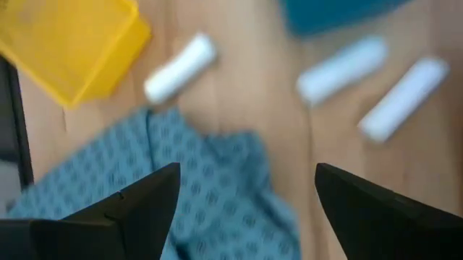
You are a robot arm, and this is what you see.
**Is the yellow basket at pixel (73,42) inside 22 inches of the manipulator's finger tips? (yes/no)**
Yes.

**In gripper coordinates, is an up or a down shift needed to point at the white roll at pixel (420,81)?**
Up.

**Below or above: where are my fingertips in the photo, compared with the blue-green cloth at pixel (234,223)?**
Above.

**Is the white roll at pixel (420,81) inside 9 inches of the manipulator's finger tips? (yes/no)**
Yes.

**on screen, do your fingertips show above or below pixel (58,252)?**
Above.

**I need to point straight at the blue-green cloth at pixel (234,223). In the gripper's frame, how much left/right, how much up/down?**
0.3 inches to the left, 3.9 inches down.

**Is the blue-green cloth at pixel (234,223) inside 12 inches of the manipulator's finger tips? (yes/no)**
Yes.

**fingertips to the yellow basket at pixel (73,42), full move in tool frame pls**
7.3 inches to the left, 2.3 inches up, 7.2 inches forward.

